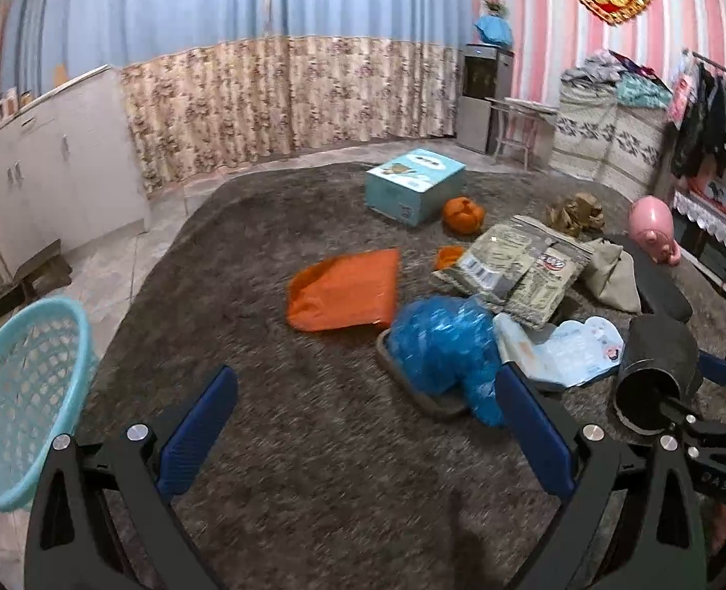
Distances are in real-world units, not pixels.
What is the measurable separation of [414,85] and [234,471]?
2948mm

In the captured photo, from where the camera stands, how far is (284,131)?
2.074m

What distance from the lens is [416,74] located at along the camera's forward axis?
2.245 meters

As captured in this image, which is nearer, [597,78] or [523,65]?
[597,78]

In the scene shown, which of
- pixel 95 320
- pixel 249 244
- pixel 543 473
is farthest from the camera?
pixel 95 320

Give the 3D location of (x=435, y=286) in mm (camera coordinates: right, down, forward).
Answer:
(61, -7, 263)

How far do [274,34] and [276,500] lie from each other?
2414 millimetres

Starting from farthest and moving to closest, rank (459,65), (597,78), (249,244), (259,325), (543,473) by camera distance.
1. (459,65)
2. (597,78)
3. (249,244)
4. (259,325)
5. (543,473)

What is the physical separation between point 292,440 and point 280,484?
0.091 ft

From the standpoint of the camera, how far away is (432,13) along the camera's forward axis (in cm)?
187.5

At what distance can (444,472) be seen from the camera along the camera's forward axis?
146 millimetres

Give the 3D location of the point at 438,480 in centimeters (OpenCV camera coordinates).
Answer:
(3.9, 9.8, 14.2)

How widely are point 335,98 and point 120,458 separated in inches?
102.51

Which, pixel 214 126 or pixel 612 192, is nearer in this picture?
pixel 612 192

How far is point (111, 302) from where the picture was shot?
0.971 metres

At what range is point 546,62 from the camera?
1.790 metres

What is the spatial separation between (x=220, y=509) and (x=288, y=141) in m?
2.429

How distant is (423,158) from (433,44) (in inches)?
106.79

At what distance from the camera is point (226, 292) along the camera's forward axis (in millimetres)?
247

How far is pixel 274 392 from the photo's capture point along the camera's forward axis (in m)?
0.183

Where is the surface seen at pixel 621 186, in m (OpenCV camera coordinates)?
(1.660, -0.670, 1.431)

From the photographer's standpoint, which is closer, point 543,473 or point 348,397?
point 543,473

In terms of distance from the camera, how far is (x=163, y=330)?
8.33 inches
